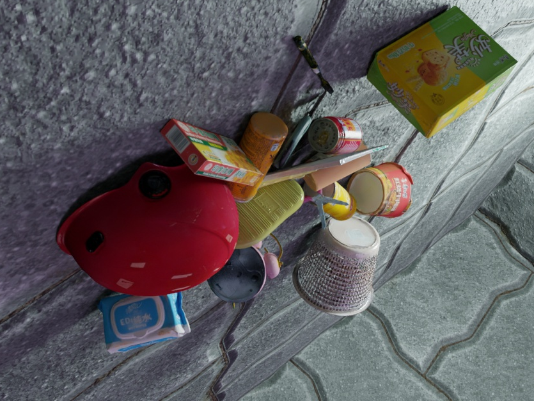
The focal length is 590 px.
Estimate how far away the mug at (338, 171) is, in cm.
112.6
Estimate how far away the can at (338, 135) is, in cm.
103.2
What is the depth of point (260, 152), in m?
0.857
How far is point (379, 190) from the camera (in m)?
1.342
